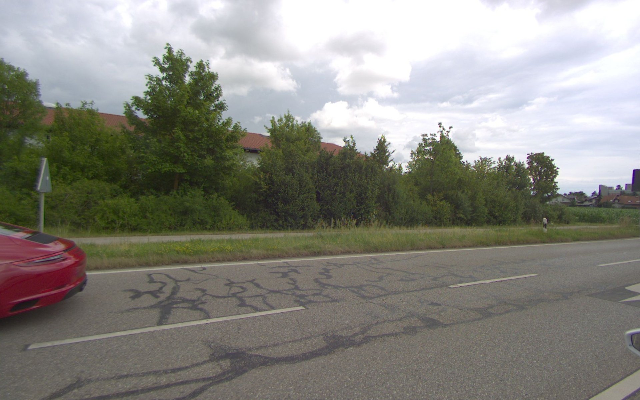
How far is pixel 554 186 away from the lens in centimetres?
3179

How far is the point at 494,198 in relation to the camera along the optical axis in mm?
26039

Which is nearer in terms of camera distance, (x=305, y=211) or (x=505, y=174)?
(x=305, y=211)

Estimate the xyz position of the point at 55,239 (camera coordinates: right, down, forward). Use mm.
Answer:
(-3053, 405, 3754)

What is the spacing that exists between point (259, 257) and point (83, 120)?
13.8m

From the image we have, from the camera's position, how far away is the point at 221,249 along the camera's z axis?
26.7ft

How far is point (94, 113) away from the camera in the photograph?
16937 mm

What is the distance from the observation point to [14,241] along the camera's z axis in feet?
11.8

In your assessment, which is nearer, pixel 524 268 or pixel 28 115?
pixel 524 268

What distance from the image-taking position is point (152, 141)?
14.4 metres

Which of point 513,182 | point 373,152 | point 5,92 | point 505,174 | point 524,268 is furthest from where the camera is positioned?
point 513,182

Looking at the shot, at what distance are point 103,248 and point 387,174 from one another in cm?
2003

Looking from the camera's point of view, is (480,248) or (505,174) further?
(505,174)

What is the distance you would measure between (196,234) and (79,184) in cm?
547

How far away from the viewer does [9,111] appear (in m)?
16.5

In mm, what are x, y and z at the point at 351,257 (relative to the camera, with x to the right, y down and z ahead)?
(750, 1395, 8580)

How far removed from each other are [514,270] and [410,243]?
3.86 m

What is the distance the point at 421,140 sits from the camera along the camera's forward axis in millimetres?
24918

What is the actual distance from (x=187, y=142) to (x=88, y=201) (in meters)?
4.60

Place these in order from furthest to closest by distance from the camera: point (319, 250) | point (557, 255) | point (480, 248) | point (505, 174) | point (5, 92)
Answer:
point (505, 174)
point (5, 92)
point (480, 248)
point (557, 255)
point (319, 250)

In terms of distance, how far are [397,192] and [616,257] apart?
11.8 m

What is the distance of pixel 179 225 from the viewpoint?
14318 millimetres

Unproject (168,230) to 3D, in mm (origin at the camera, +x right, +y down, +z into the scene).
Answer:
(-6152, 1094, 13132)
